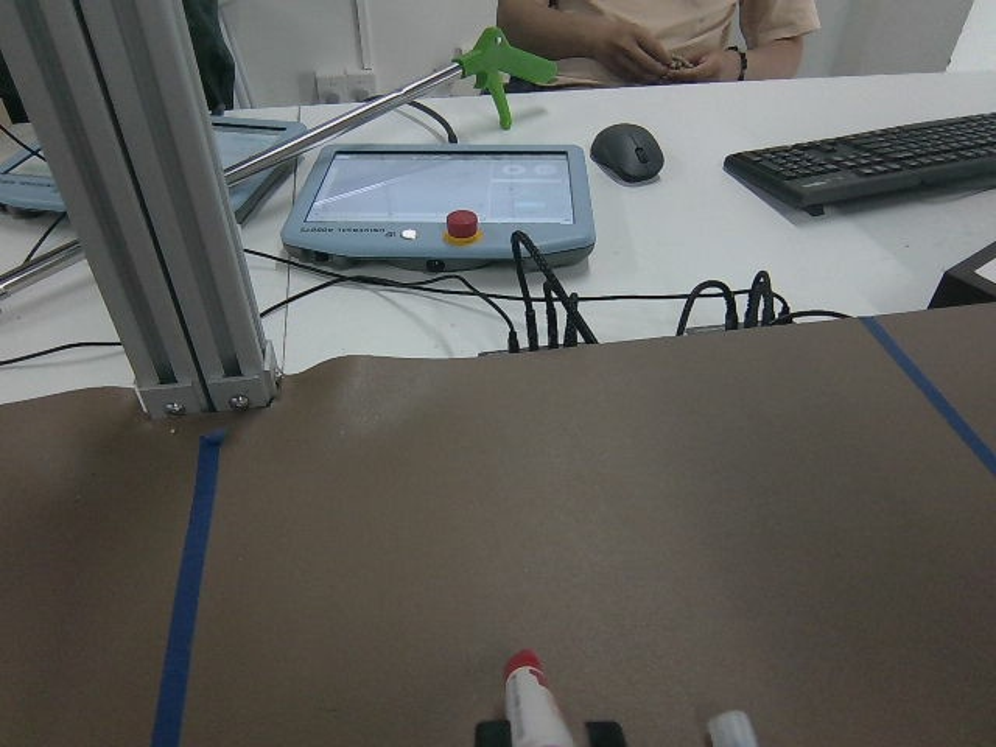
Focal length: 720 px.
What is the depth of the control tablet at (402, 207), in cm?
71.5
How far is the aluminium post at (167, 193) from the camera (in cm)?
30.1
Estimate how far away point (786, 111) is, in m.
1.006
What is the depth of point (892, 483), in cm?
36.5
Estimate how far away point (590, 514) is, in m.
0.347
